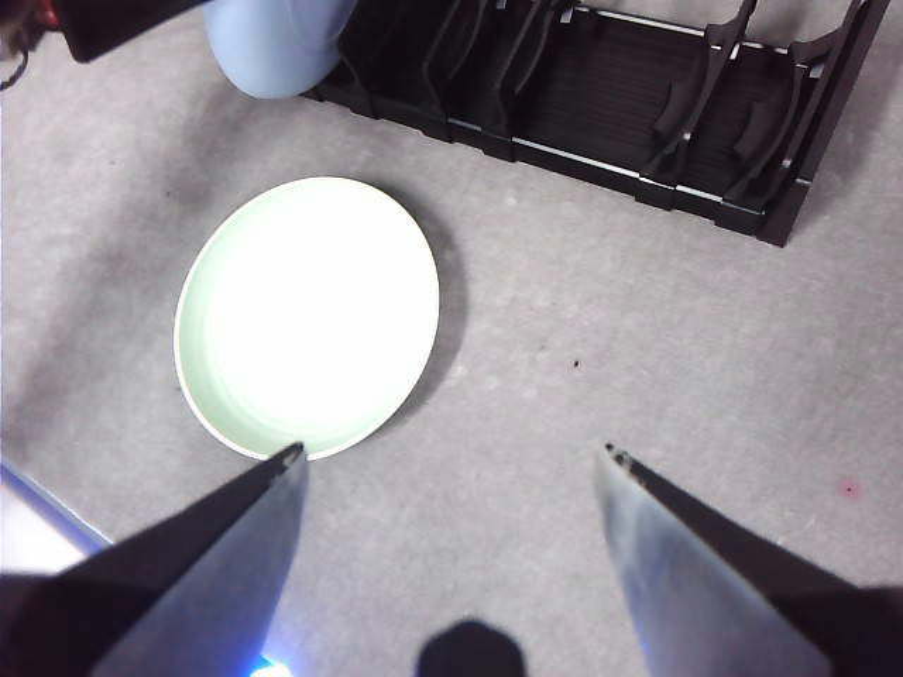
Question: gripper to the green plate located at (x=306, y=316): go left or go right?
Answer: Left.

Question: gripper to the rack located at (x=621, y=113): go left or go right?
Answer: Right.

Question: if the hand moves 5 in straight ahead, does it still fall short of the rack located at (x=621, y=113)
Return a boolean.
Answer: True

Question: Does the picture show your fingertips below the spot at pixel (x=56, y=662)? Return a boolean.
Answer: False.

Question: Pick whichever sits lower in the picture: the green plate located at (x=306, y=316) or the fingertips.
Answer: The fingertips.

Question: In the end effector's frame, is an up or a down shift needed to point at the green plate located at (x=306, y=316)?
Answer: Down.

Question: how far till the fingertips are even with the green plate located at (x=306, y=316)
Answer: ~316 mm.

